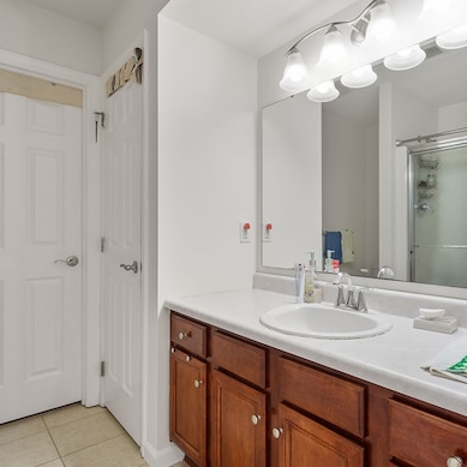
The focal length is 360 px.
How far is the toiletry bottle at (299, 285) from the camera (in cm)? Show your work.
Edge pixels: (300, 263), (299, 303)
Physical size ≈ 18.2 cm
Size in the image = √((300 − 299)² + (303 − 263)²) = 40 px
Depth = focal length × physical size / size in the image = 360 × 18.2 / 40 = 163.8 cm
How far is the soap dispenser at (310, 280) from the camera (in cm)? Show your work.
Edge pixels: (310, 251), (309, 302)
Physical size ≈ 23.0 cm
Size in the image = √((310 − 309)² + (302 − 251)²) = 51 px
Depth = focal length × physical size / size in the image = 360 × 23.0 / 51 = 162.4 cm
